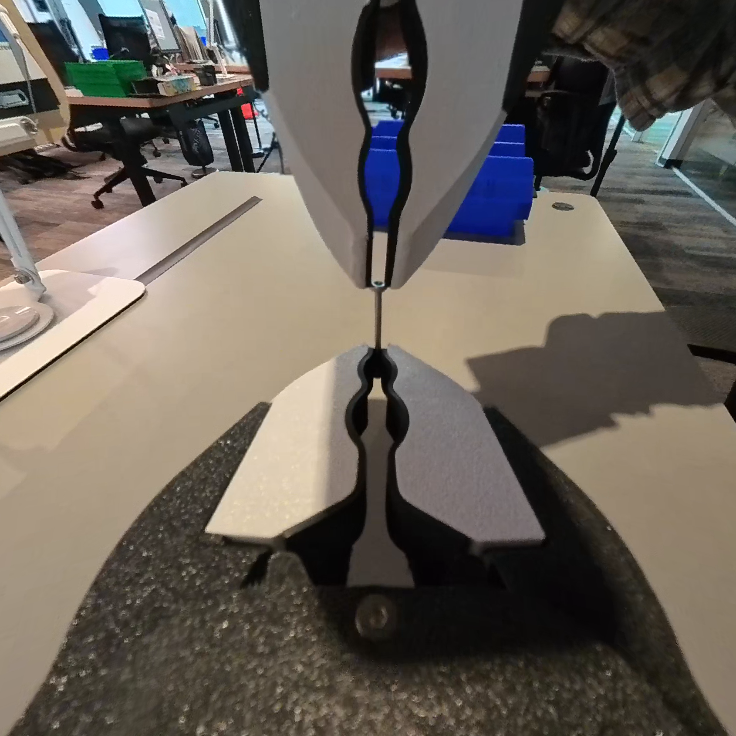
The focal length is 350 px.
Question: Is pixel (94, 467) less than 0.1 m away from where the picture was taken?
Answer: no

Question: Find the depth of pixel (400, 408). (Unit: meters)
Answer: 0.097 m.

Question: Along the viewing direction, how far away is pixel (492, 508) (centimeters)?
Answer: 6.7 cm, roughly.

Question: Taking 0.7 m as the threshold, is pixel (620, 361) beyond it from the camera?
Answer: no

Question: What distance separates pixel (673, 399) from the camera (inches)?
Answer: 10.7 in.

